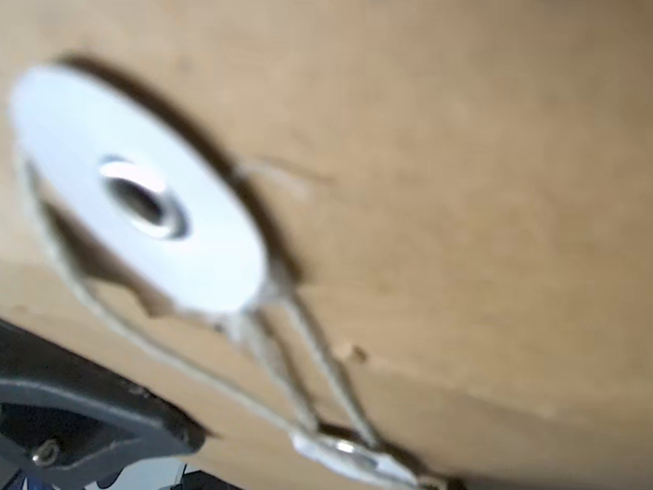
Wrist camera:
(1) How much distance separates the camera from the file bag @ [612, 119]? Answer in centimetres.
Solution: 2.9 cm
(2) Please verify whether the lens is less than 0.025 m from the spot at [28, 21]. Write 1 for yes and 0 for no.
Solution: 0
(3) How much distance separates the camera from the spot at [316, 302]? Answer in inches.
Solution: 2.2 in
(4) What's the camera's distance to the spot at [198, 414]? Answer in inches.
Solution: 5.0 in
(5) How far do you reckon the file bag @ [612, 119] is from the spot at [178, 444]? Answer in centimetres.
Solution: 13.2 cm
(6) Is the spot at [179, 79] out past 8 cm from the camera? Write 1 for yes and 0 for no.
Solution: 0
